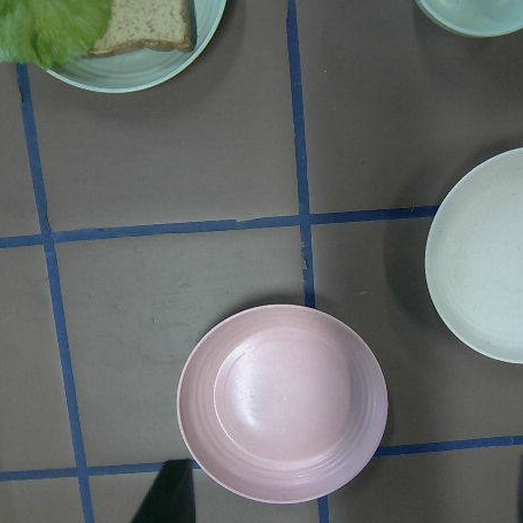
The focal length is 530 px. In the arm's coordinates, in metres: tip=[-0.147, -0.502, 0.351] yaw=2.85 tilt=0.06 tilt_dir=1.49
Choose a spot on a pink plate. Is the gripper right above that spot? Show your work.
Pink plate: at (283, 393)
Where the gripper would land: (319, 276)
Gap right in the image ≈ -0.036 m
Gap up in the image ≈ -0.118 m
Image right, in the arm's axes = (cos(yaw), sin(yaw)) = (cos(2.85), sin(2.85)) = (-0.958, 0.287)
Image up, in the arm's axes = (-sin(yaw), cos(yaw)) = (-0.287, -0.958)
Move = gap right * image right + gap up * image up = -0.036 * (-0.958, 0.287) + (-0.118) * (-0.287, -0.958) = (0.068, 0.103) m
Target = tip + move = (-0.147, -0.502) + (0.068, 0.103) = (-0.079, -0.399) m
Length of the move = sqrt(0.068^2 + 0.103^2) = 0.123 m
Lined up (within 0.02 m)? 0.123 >= 0.02, so no
